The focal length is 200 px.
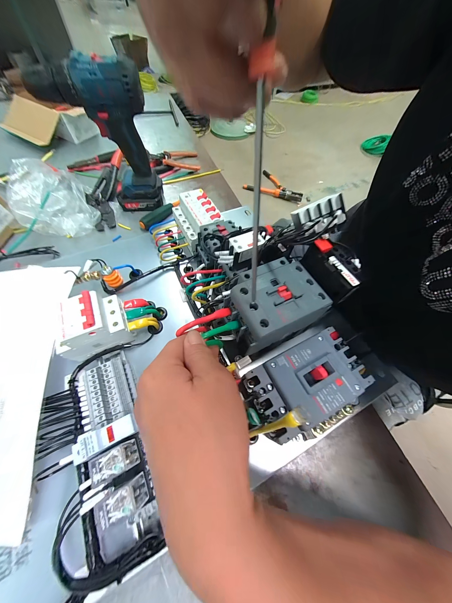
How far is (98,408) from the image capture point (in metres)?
0.207

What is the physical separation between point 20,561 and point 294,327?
338 mm

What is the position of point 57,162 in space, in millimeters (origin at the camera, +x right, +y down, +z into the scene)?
(-437, -362, 518)

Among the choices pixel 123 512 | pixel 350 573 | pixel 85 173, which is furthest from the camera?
pixel 85 173

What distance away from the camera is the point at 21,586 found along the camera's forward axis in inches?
6.97

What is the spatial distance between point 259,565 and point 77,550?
0.234 meters

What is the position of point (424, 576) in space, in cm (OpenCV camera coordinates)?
(12.7, 17.6, 12.7)

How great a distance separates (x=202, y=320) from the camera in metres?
0.217

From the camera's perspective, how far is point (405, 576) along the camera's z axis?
0.122m

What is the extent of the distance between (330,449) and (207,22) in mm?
364

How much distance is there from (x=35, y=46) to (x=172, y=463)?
105.27 inches

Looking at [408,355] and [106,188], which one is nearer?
[408,355]

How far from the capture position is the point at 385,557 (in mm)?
128

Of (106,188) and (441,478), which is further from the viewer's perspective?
(441,478)

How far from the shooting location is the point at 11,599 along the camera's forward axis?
17.4 cm

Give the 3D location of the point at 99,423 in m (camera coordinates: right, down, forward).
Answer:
(-0.127, 0.123, 0.200)

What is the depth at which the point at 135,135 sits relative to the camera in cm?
34.3

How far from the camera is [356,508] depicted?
0.222 meters

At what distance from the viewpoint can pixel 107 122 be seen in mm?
319

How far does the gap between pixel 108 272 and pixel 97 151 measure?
50.3 centimetres

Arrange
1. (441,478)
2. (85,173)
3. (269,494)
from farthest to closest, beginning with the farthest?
(441,478), (85,173), (269,494)

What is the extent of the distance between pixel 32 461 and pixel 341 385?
32.6 centimetres
